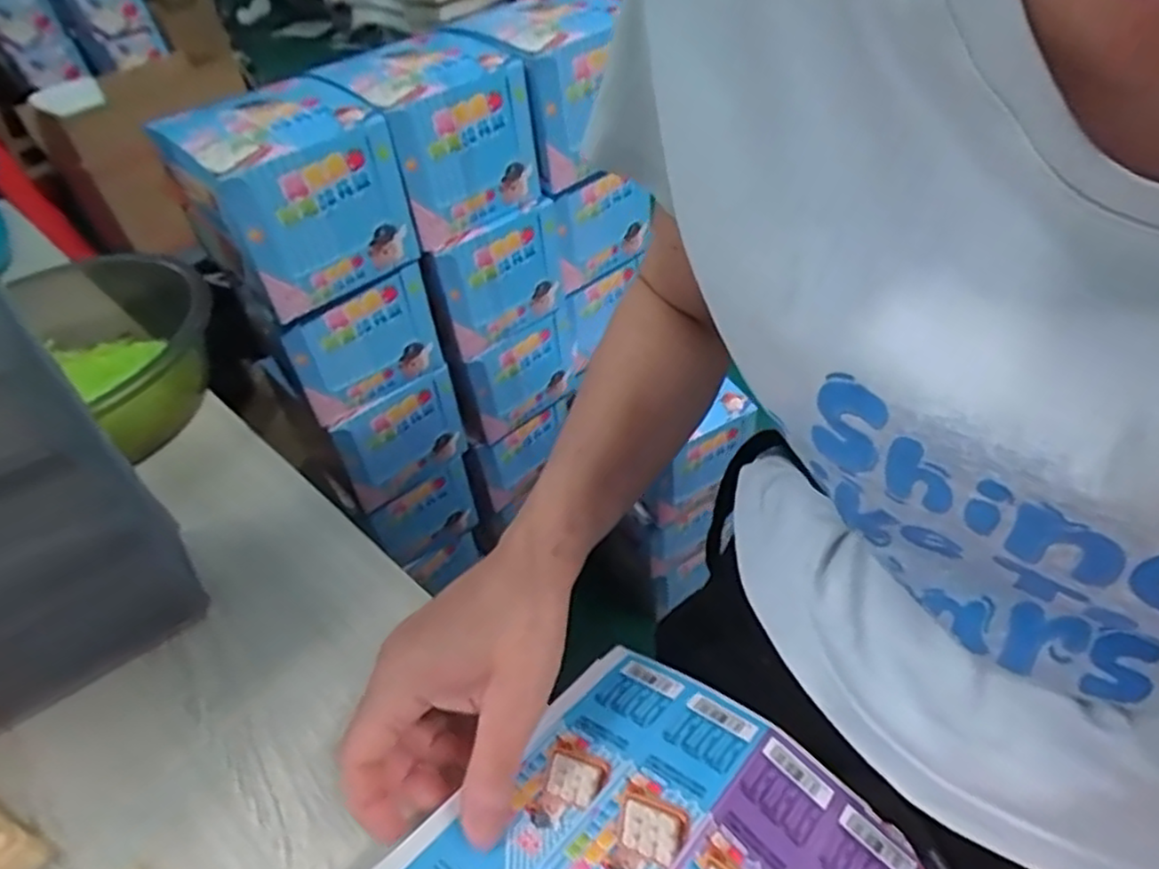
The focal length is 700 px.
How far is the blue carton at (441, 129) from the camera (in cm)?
67.4
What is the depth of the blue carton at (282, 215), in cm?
60.2
